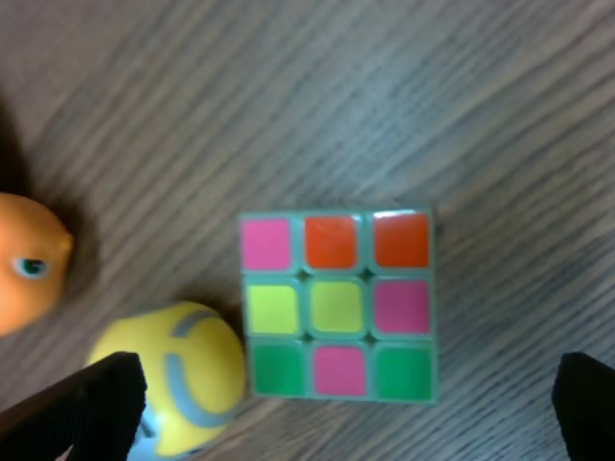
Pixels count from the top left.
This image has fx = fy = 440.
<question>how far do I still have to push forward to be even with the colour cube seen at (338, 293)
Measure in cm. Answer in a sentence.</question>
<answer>For the fingertips to be even with the colour cube seen at (338, 293), the arm must advance 3.1 cm.</answer>
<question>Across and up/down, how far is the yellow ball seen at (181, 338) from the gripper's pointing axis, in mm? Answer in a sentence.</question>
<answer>To line the gripper up with the yellow ball seen at (181, 338) in its own frame, it should move 56 mm to the left and 29 mm down.</answer>
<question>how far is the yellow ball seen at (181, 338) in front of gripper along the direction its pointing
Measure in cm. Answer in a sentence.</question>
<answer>Along where the gripper points, the separation between its tips and the yellow ball seen at (181, 338) is 4.7 cm.</answer>
